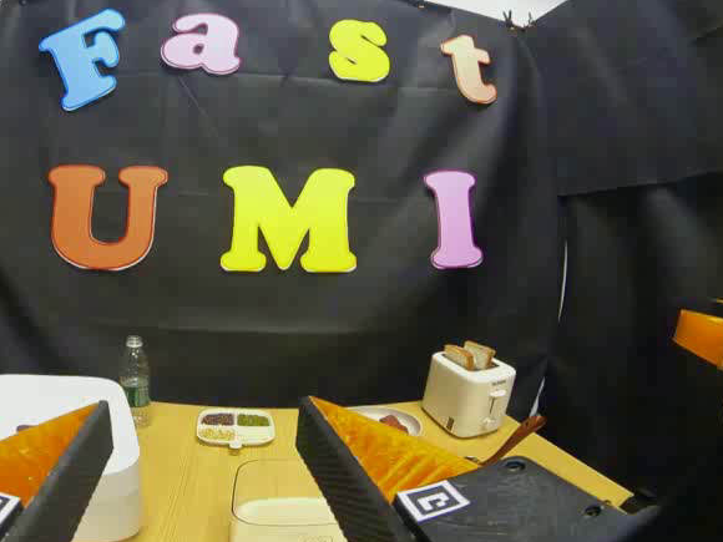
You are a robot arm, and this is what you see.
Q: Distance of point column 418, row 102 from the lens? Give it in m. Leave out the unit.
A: 1.013
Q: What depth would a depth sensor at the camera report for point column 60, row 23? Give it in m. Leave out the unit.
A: 0.674
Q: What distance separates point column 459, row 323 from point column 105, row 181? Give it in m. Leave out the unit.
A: 1.000
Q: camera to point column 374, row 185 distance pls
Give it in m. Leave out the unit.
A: 1.002
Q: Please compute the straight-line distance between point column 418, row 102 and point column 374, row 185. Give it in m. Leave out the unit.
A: 0.302
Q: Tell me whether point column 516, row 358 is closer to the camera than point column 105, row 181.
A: No.
